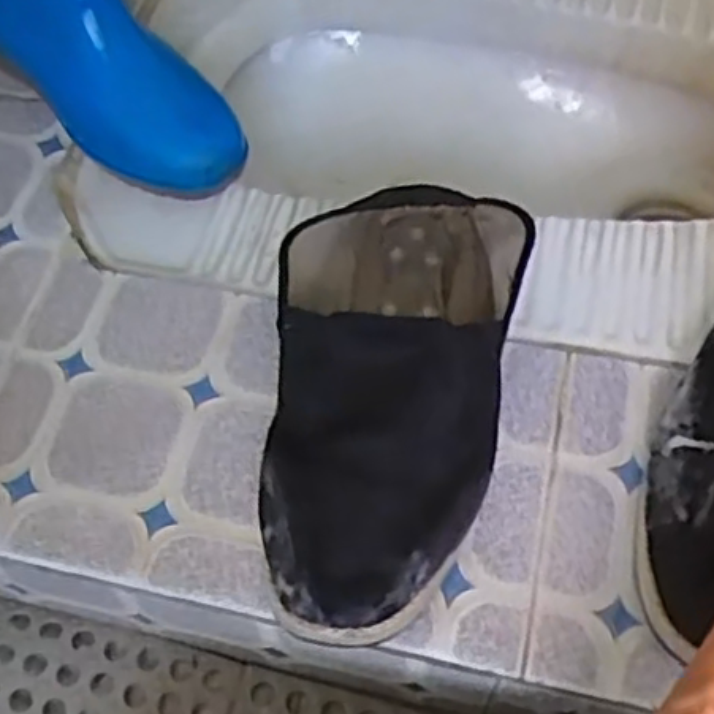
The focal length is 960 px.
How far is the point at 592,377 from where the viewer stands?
519 millimetres

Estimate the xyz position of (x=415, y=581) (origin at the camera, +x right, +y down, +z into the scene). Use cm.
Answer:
(2.6, 10.1, 43.0)

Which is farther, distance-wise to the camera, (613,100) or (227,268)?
(613,100)

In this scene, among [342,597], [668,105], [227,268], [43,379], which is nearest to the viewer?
[342,597]

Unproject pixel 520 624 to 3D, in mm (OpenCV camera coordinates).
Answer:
(76, 124, 446)

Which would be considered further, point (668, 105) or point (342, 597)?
point (668, 105)

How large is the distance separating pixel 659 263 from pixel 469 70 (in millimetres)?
267

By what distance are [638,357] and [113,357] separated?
29.2 centimetres

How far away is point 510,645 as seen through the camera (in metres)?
0.44

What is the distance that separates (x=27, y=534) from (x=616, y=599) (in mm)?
292

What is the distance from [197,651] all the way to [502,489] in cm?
20.1

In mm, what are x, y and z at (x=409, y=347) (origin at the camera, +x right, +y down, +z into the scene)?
(25, -4, 459)

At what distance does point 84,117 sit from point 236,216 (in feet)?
0.37

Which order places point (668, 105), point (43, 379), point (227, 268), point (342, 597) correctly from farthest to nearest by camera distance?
1. point (668, 105)
2. point (227, 268)
3. point (43, 379)
4. point (342, 597)

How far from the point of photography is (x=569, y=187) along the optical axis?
2.521 feet

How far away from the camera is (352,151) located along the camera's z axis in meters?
0.77

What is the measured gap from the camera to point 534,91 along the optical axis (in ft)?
2.47

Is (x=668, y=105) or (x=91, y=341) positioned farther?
(x=668, y=105)

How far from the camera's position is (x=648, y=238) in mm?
578

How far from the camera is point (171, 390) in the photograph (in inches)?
20.79

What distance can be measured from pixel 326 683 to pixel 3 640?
0.19 meters

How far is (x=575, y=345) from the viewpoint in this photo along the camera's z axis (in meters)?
0.53

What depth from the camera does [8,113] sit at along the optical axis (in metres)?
0.66
